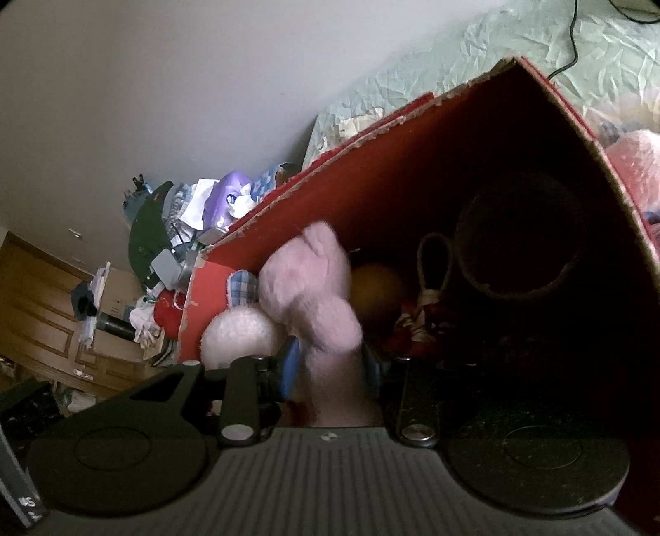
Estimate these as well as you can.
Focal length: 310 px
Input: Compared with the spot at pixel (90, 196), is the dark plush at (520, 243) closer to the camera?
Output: yes
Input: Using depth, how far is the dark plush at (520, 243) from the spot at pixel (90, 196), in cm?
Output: 128.1 centimetres
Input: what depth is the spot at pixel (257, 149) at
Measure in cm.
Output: 66.1 centimetres
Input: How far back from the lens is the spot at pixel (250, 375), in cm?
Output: 8.1 centimetres
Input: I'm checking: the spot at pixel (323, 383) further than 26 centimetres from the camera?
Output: no
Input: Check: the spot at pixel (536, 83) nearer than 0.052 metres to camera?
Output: no
